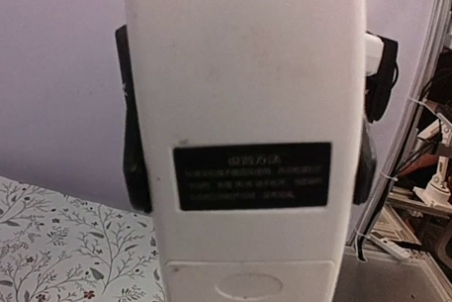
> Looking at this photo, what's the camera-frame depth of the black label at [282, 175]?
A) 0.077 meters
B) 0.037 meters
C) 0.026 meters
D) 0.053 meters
A) 0.077 meters
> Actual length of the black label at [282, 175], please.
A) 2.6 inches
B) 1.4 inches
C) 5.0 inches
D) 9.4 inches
B) 1.4 inches
